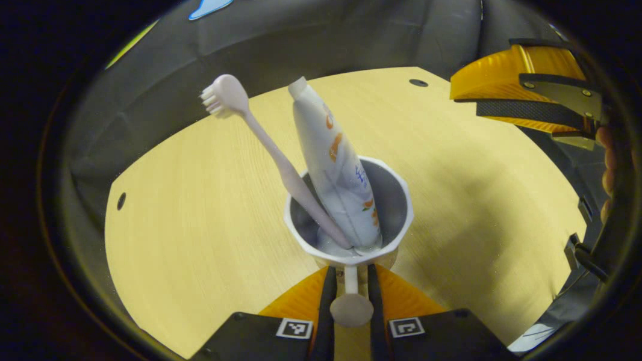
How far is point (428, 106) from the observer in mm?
375

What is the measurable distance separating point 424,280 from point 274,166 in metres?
0.279

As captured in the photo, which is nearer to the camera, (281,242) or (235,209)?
(281,242)

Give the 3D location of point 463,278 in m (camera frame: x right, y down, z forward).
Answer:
(0.174, 0.142, 0.161)

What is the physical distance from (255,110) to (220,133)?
0.103m

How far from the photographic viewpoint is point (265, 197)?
26.6cm

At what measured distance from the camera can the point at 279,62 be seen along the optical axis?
411 mm

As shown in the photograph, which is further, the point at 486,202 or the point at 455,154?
the point at 455,154

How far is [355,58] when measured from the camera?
45.4 centimetres

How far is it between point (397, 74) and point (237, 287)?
705 mm

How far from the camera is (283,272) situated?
0.199 meters

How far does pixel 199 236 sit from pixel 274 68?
0.467m

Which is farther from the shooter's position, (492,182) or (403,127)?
(403,127)

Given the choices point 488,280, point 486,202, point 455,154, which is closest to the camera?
point 488,280

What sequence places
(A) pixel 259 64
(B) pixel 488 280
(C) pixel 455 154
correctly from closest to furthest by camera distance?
(B) pixel 488 280 < (C) pixel 455 154 < (A) pixel 259 64

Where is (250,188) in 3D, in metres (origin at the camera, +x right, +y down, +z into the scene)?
(-0.108, 0.013, 0.277)

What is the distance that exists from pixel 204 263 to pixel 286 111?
1.194ft

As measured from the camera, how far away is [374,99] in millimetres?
399

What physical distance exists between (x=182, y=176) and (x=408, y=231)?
16.18 inches

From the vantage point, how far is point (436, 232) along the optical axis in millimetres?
205

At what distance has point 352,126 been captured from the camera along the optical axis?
34.1cm

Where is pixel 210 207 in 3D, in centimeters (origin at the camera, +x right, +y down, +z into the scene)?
(-17.5, 4.5, 26.4)

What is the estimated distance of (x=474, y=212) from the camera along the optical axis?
0.698 ft
